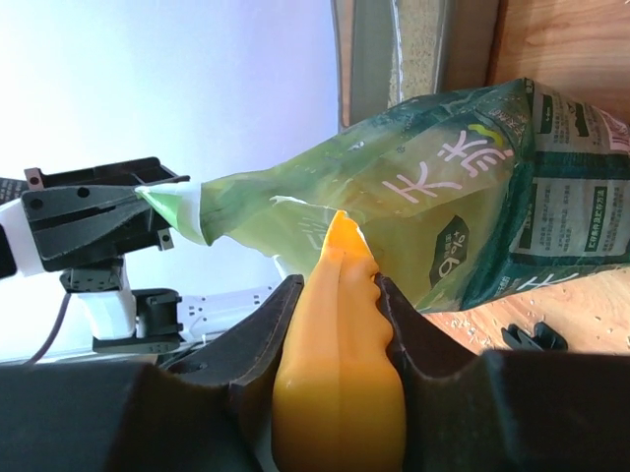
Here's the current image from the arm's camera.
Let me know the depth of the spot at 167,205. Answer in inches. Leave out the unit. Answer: 9.8
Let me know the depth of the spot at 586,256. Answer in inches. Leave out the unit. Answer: 9.2
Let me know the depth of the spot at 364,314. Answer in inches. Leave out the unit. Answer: 3.9
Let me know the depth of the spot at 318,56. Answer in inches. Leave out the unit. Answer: 35.1
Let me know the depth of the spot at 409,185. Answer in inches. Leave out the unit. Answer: 7.5
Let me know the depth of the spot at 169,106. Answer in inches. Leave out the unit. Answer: 34.2
